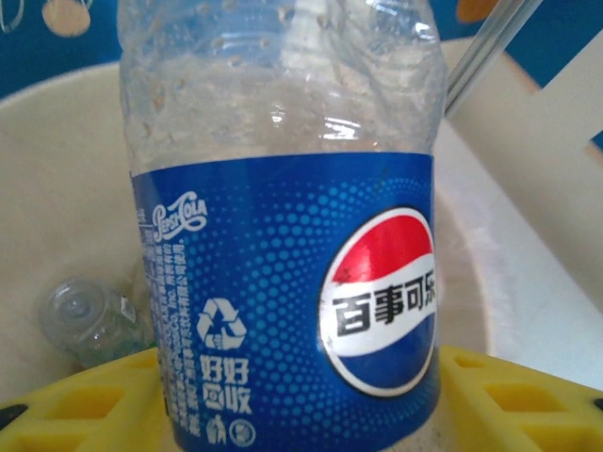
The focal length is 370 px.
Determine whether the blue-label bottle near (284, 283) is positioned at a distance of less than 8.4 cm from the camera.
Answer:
yes
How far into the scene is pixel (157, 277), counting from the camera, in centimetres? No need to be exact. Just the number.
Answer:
6
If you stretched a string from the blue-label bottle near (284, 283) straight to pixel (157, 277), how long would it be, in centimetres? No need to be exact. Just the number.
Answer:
2
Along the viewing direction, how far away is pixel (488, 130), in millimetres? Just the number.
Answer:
704
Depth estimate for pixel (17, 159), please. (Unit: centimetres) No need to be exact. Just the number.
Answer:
19
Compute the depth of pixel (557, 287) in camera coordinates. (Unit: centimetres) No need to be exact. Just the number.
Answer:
58
